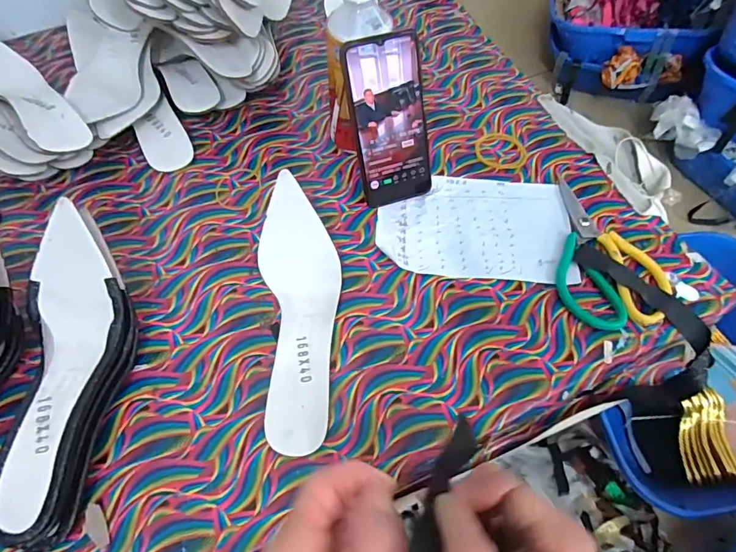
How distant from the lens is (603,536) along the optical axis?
0.953 meters

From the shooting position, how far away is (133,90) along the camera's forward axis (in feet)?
1.845

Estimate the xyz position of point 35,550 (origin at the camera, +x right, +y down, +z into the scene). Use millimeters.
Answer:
(-249, 206, 346)

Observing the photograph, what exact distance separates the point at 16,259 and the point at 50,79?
290mm

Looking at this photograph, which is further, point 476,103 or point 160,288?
point 476,103

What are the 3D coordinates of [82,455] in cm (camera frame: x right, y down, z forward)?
(-22.2, 14.0, 35.9)

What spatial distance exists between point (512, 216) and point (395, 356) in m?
0.210

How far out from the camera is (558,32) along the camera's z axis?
5.213 feet

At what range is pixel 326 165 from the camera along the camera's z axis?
1.795 ft

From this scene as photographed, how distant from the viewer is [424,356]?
425mm

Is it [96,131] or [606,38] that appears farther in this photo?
[606,38]

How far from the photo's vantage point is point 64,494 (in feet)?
1.127

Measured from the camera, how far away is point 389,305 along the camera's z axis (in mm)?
453

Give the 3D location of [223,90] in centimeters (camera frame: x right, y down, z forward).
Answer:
(-17.8, -22.9, 57.2)

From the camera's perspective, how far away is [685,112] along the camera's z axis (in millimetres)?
1347

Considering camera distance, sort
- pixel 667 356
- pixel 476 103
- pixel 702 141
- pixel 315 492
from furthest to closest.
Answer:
1. pixel 702 141
2. pixel 476 103
3. pixel 667 356
4. pixel 315 492

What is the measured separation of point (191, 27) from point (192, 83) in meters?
0.079

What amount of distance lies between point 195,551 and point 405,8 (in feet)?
2.441

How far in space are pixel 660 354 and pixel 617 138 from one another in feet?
1.022

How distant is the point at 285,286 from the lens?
1.465 feet

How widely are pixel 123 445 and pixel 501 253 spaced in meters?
0.394

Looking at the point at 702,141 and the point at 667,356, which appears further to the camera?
the point at 702,141

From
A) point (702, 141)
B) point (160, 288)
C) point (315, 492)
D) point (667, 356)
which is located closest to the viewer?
point (315, 492)
